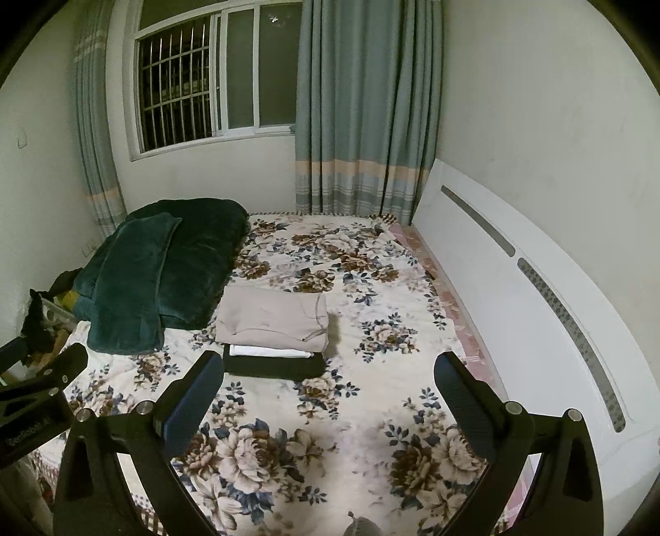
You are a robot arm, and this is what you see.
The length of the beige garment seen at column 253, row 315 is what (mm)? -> 305 mm
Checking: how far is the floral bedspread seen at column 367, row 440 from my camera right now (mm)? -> 556 mm
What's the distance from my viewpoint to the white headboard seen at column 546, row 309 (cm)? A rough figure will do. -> 56 cm
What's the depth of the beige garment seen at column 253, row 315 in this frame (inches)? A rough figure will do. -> 26 in
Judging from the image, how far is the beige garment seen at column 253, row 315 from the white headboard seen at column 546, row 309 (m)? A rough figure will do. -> 0.88 m
